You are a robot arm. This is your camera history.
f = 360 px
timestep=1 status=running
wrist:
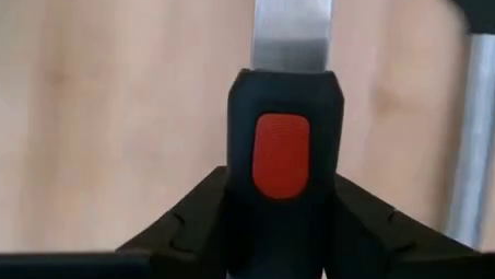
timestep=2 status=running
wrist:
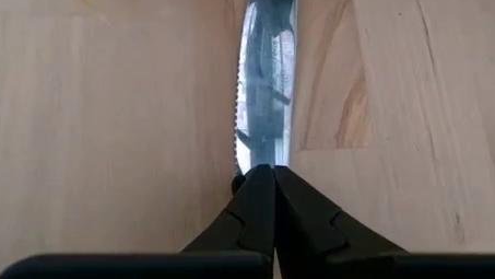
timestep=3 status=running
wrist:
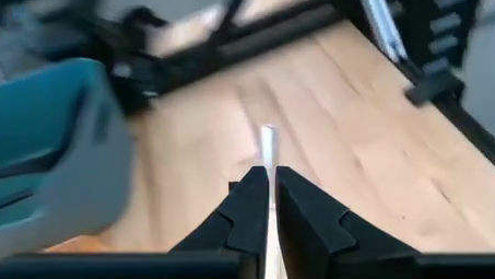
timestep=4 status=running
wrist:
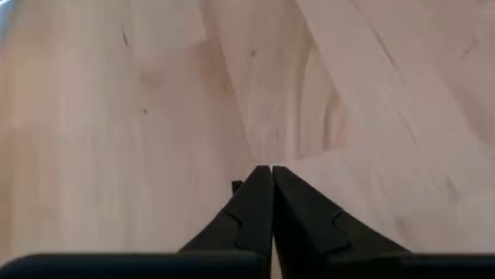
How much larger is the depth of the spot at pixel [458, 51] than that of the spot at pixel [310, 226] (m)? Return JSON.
{"answer_m": 0.085}

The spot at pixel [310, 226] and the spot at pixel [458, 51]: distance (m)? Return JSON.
{"answer_m": 0.129}

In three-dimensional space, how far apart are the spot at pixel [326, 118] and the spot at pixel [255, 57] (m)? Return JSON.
{"answer_m": 0.046}

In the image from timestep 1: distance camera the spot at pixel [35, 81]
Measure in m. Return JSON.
{"answer_m": 0.207}

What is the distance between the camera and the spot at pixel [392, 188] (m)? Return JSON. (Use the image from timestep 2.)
{"answer_m": 0.136}

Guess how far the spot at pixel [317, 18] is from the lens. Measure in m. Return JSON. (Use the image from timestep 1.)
{"answer_m": 0.080}

